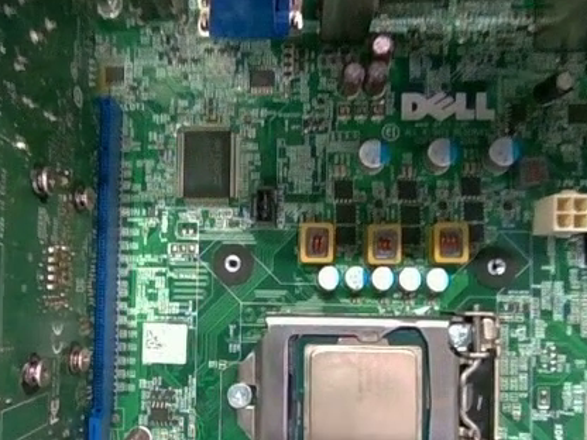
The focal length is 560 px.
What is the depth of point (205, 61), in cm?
16.7
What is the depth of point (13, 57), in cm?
10.9
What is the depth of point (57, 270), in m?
0.129
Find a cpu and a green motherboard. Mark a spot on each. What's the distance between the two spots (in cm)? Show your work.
Cpu: pixel (364, 396), depth ≈ 15.5 cm
Green motherboard: pixel (223, 92), depth ≈ 16.7 cm
Offset in the image plane ≈ 9.7 cm
Depth offset = 16.7 - 15.5 = 1.2 cm
Distance = sqrt(offset in the image plane^2 + depth offset^2) = sqrt(9.7^2 + 1.2^2) = 9.8 cm
